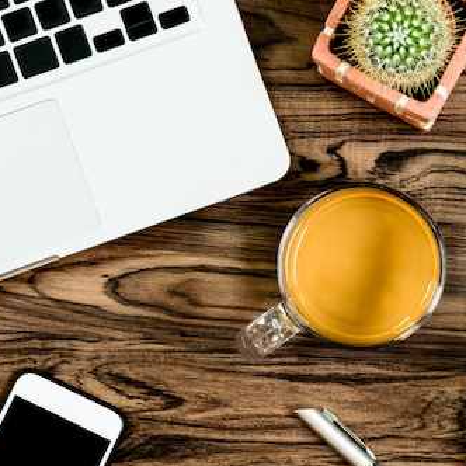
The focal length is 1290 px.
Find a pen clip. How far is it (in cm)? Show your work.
Position in the image: (348, 433)
Edges: (322, 410), (375, 459)
Span in the image = √((375 - 322)² + (459 - 410)²) = 72 px
Actual span ≈ 4.0 cm
Depth = focal length × actual span / span in the image = 1290 × 4.0 / 72 = 71.7 cm
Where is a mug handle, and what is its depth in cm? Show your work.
Position in the image: (267, 333)
Edges: (240, 351), (289, 316)
Span in the image = √((289 - 240)² + (351 - 316)²) = 60 px
Actual span ≈ 3.3 cm
Depth = focal length × actual span / span in the image = 1290 × 3.3 / 60 = 71.0 cm
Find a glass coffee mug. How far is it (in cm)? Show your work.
Position in the image: (353, 271)
Edges: (237, 345), (431, 221)
Span in the image = √((431 - 237)² + (345 - 221)²) = 230 px
Actual span ≈ 12.6 cm
Depth = focal length × actual span / span in the image = 1290 × 12.6 / 230 = 70.7 cm
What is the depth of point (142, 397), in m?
0.719
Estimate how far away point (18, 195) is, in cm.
68.0
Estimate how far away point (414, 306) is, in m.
0.701
